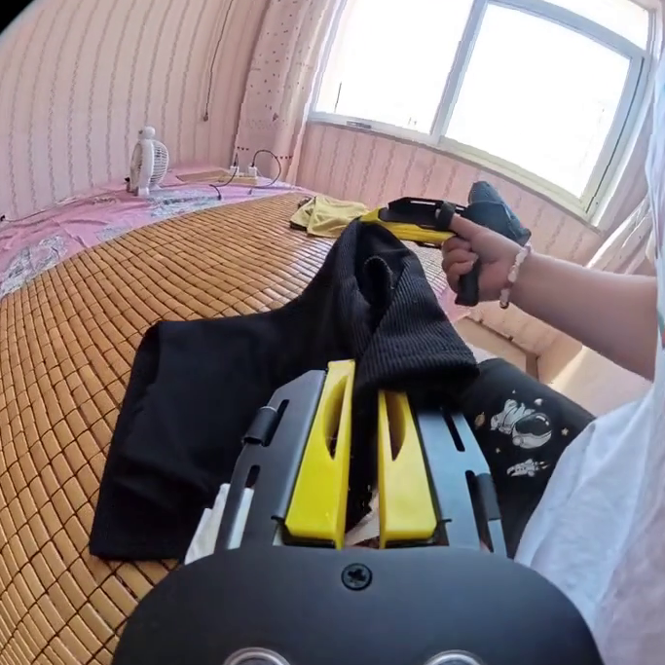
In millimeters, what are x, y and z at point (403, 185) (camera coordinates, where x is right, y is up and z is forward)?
(374, 834, 1399)

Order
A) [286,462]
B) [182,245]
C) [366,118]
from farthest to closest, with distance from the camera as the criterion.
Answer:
1. [366,118]
2. [182,245]
3. [286,462]

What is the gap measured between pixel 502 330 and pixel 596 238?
2.558ft

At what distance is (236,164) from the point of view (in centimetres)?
181.1

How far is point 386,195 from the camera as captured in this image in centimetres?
148.2

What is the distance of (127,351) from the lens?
1.135ft

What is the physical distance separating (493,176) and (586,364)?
100.3cm

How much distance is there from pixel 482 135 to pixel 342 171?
859 mm

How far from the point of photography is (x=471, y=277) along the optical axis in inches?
11.05

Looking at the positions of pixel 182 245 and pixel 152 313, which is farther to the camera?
pixel 182 245

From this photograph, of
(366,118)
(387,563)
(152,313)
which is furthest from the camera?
(366,118)

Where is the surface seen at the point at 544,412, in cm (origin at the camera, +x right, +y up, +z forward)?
(21.4, -7.7, 21.6)

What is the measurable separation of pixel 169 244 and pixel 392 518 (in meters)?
0.75

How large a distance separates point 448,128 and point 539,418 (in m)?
1.73

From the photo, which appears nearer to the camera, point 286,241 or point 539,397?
point 539,397

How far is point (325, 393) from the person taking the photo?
9.9cm

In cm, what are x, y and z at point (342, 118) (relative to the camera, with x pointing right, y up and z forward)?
(1.7, 139.2, 149.5)

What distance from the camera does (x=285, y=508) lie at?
2.38 inches

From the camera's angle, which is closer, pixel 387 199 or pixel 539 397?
pixel 539 397

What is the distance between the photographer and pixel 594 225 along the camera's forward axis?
90.5 centimetres

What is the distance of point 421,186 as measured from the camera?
1348mm

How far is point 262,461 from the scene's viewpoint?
7.4cm

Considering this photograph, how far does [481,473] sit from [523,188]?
5.032ft
